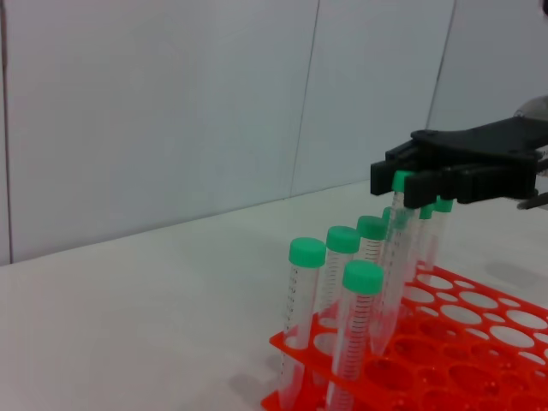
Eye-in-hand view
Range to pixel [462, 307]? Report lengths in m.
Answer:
Approx. 0.399 m
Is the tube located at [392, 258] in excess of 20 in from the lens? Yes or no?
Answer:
No
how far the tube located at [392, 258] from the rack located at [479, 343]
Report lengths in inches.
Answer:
Approx. 3.9 in
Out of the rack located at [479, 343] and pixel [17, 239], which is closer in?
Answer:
The rack located at [479, 343]
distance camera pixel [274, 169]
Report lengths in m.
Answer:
Approx. 0.718 m
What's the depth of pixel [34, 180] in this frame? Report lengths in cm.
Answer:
Approx. 48.1 cm
